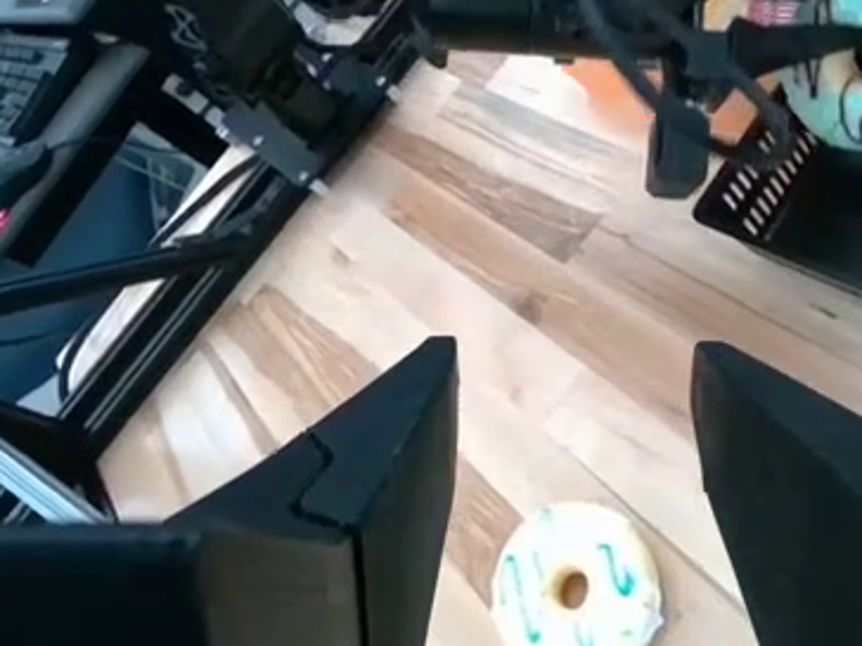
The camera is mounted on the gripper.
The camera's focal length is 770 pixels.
[request] Does the black basket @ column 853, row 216 lie closer than 20 in to the tips of the claw?
[reply] yes
